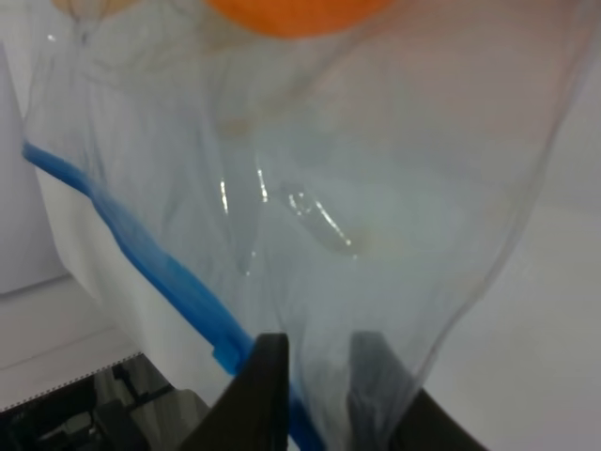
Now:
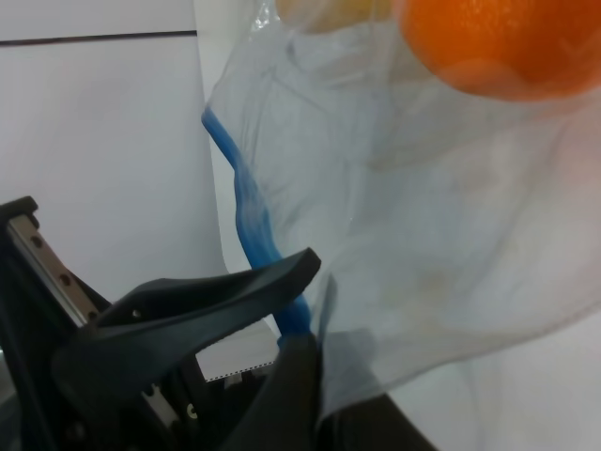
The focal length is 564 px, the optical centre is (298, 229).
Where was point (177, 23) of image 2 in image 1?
out of view
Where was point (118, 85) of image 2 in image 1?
out of view
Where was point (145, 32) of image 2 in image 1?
out of view
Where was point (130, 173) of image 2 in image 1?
out of view
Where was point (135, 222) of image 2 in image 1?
out of view
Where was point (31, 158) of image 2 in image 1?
out of view
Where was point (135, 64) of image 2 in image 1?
out of view
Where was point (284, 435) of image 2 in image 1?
on the gripper
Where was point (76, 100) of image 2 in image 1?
out of view
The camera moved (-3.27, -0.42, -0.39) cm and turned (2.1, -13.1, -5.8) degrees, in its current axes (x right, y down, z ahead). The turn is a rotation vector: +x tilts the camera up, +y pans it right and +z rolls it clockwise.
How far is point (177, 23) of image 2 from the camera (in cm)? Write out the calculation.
In image 1: out of view, so can't triangulate
Estimated depth ≈ 70.5 cm
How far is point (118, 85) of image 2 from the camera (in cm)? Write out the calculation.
In image 1: out of view, so can't triangulate
Estimated depth ≈ 71.0 cm
